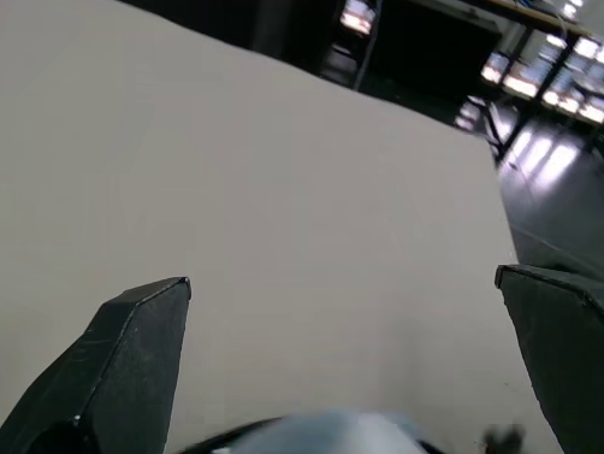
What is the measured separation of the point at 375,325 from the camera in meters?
0.244

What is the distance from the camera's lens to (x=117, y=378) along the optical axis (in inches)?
2.65

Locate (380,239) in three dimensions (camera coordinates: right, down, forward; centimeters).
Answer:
(5.0, 0.8, 30.0)

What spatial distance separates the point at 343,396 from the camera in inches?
8.04

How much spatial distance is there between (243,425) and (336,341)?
0.219ft

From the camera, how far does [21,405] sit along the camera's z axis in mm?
61

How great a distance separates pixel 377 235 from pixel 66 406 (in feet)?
0.839

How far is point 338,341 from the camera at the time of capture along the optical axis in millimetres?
227

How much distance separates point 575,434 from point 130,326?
0.074 metres

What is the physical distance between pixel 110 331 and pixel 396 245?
0.811 feet

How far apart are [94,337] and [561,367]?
0.252 ft

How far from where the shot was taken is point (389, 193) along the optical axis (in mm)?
346

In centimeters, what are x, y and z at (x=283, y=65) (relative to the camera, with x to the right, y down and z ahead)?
(-1.7, -15.0, 44.5)

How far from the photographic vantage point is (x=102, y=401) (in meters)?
0.063

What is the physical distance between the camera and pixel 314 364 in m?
0.212

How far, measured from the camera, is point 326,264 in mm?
266

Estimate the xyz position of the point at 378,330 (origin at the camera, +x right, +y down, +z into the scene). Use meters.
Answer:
(0.039, 0.053, 0.242)
